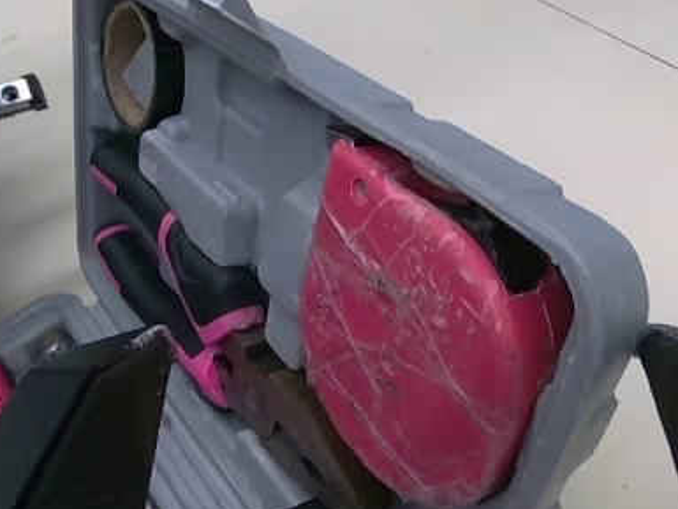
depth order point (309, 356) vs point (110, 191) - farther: Point (110, 191)
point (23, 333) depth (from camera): 0.259 m
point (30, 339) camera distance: 0.259 m
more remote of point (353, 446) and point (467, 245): Point (353, 446)
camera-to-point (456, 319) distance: 0.102 m
